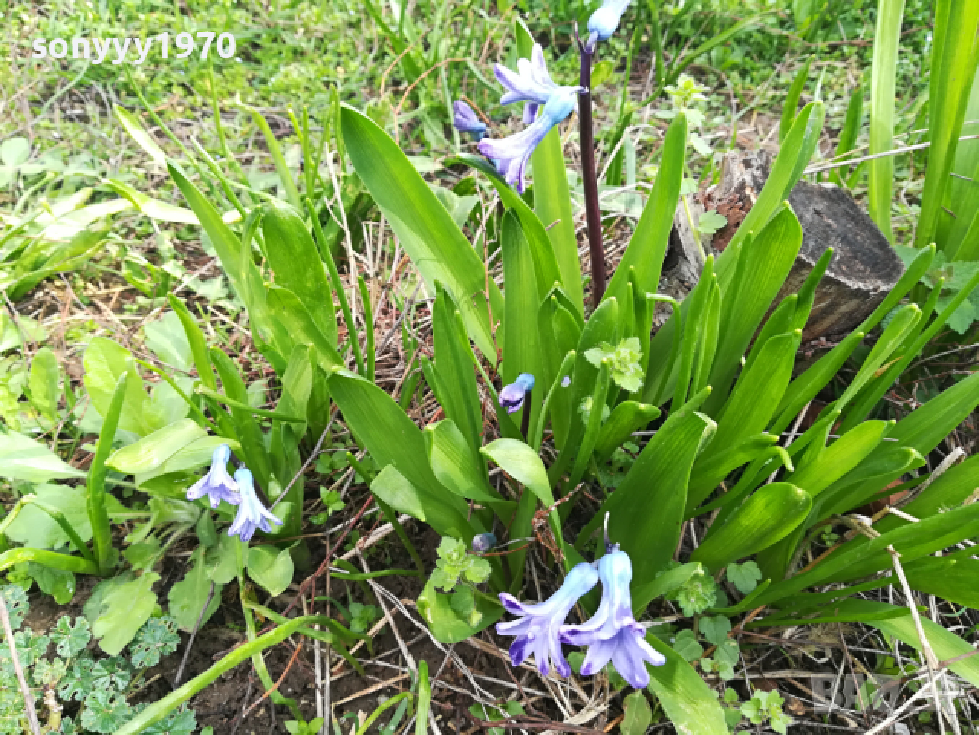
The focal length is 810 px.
<question>the blue flower cluster located at <591, 634> how wide
Round it.</question>
<answer>Roughly 3 cm</answer>
<question>Which is at less depth: the dark red flower stem located at <591, 172> or the drooping flower bell located at <614, 627>?</question>
<answer>The drooping flower bell</answer>
<question>Estimate the camera's range to the blue flower cluster located at <591, 634>. Round it.</question>
<answer>Roughly 17 cm</answer>
